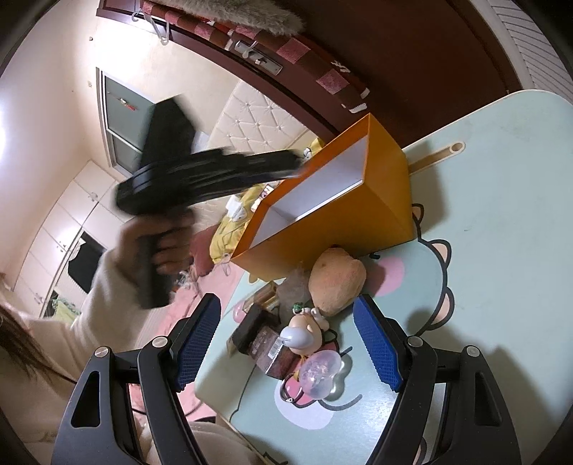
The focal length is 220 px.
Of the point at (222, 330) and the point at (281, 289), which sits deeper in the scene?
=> The point at (222, 330).
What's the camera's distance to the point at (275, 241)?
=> 220 millimetres.
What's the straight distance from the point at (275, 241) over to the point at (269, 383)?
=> 144 millimetres.
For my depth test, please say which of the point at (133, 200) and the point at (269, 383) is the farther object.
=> The point at (269, 383).
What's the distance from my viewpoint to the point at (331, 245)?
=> 193 millimetres.
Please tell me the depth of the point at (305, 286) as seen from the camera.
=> 205 millimetres.
